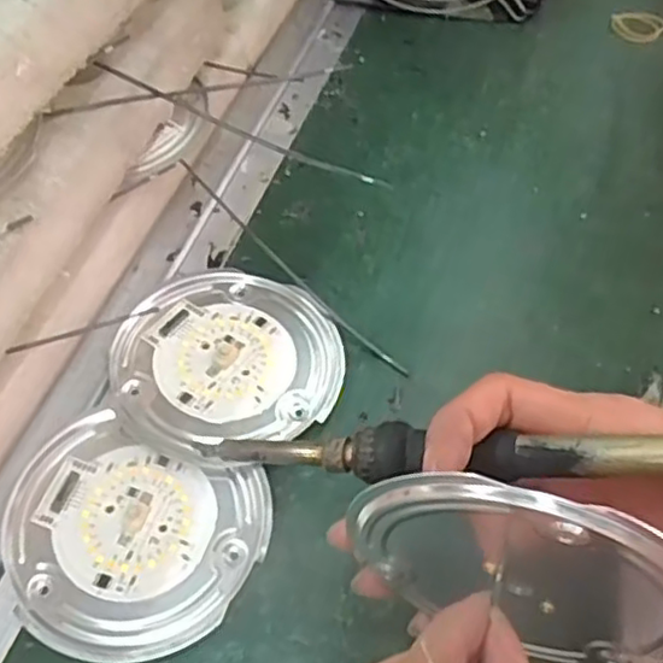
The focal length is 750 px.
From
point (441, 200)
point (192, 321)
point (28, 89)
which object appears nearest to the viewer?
point (28, 89)

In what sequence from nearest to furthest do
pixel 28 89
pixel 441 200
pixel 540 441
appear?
pixel 540 441 < pixel 28 89 < pixel 441 200

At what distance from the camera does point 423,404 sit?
0.343 m

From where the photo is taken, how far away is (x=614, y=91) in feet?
1.550

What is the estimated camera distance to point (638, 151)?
443 mm

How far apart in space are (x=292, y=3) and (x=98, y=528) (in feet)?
1.181

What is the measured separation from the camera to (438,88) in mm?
467

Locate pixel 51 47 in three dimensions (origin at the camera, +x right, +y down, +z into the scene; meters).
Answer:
(-0.111, -0.112, 0.298)

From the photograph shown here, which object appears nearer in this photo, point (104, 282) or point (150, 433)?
point (150, 433)

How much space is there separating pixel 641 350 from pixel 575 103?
182 mm

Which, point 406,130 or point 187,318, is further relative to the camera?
point 406,130

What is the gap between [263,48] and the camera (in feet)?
1.555

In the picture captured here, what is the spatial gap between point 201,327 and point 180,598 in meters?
0.125

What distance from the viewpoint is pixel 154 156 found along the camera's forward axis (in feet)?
1.233

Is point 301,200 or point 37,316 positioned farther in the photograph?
point 301,200

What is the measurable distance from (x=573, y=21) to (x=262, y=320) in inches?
12.30

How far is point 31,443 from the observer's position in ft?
1.069

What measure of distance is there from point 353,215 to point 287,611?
210mm

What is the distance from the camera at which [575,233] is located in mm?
402

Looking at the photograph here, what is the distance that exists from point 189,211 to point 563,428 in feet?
0.785

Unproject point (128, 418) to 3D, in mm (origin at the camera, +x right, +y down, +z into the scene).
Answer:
(-88, 38, 326)

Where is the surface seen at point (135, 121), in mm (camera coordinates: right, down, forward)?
(-94, -101, 361)

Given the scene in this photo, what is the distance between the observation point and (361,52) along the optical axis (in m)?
0.491
